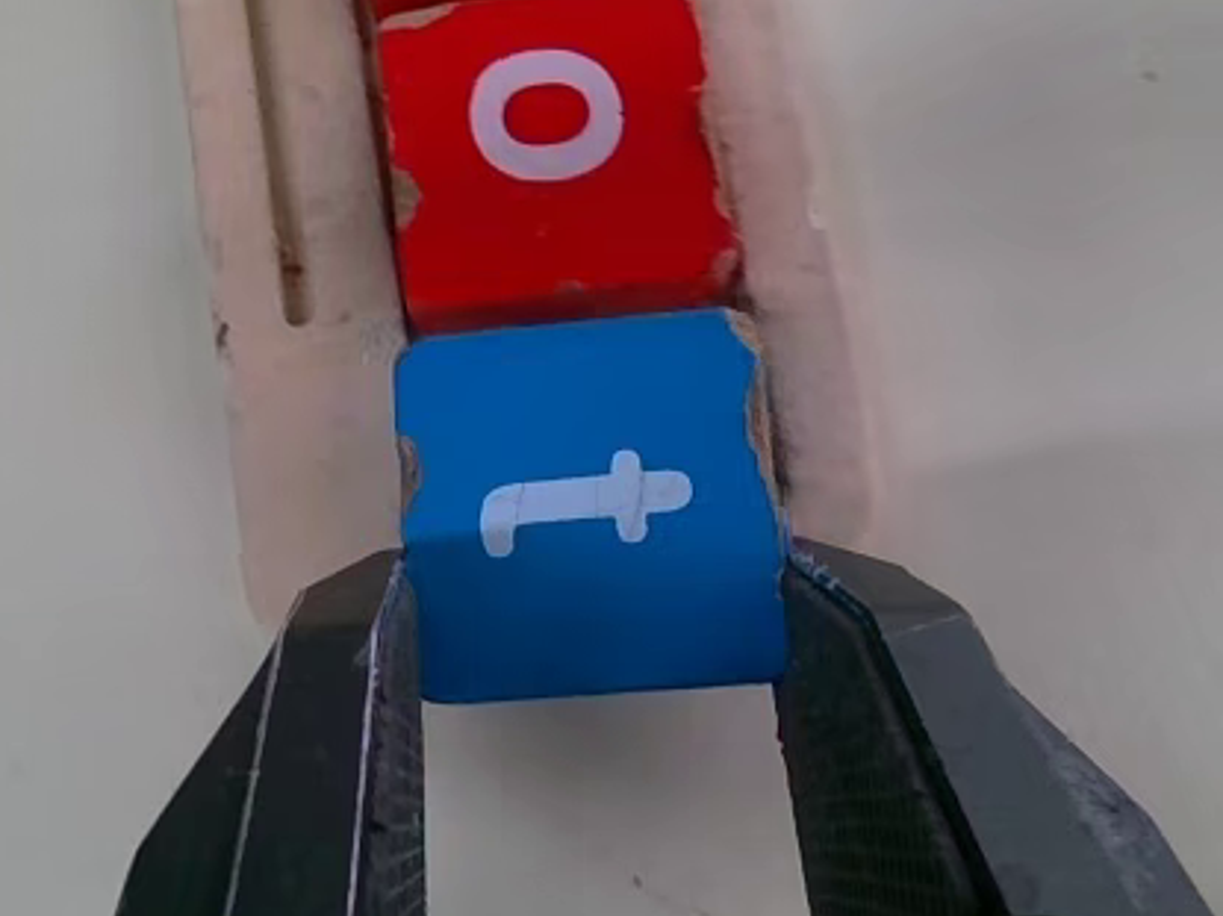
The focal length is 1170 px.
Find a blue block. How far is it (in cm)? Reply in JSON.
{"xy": [590, 493], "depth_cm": 9.3}
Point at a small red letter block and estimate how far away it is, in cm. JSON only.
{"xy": [549, 160], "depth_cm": 10.9}
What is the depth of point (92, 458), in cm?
11.4
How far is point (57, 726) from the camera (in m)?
0.110
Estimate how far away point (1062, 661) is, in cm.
10.3
